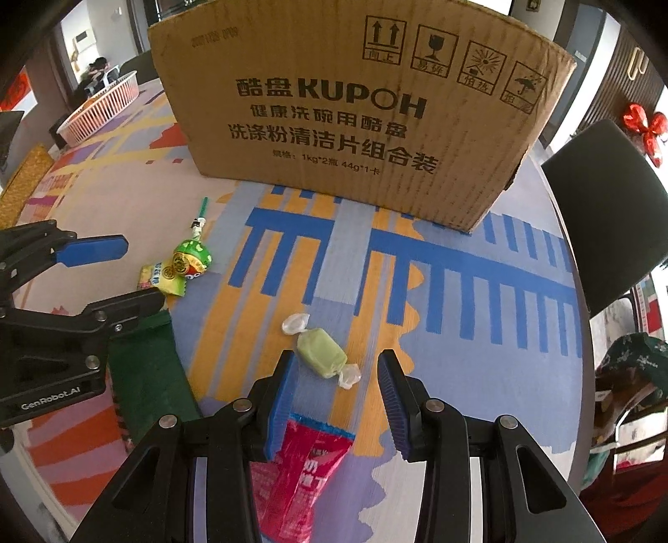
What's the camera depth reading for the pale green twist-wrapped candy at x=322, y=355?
~12.6 cm
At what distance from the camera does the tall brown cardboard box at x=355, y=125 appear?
~11.9 cm
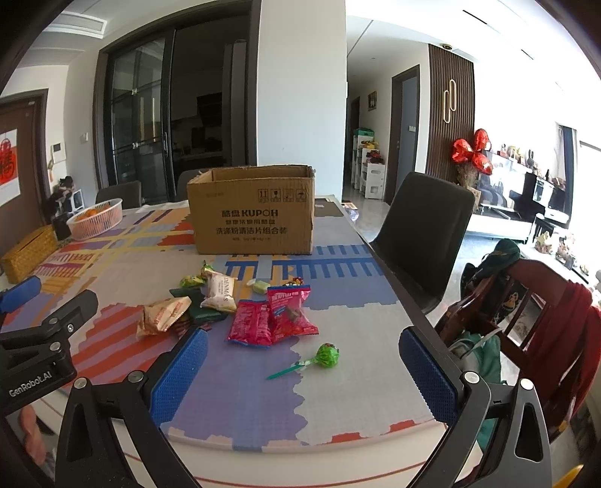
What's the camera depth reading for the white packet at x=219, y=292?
~28.2 cm
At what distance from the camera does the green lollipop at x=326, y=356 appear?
~22.1 cm
